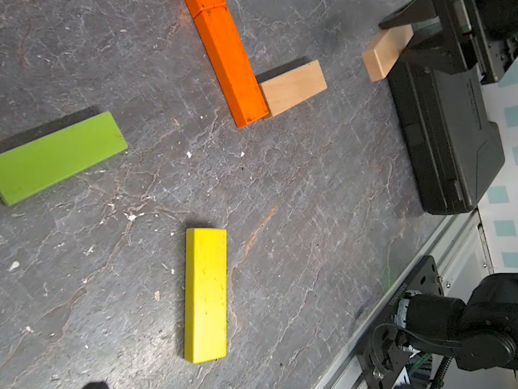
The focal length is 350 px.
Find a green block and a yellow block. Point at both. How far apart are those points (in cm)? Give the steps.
Green block: at (53, 158), depth ~ 20.3 cm
Yellow block: at (206, 295), depth ~ 25.6 cm
Gap across the image ~ 11.9 cm
Depth gap = 25.6 - 20.3 = 5.3 cm
Straight-line distance = sqrt(gap across the image**2 + depth gap**2) = sqrt(11.9**2 + 5.3**2) = 13.0 cm
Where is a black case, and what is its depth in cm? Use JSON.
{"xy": [446, 139], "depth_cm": 44.6}
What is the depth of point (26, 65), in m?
0.208
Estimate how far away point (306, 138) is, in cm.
36.0
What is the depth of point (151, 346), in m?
0.241
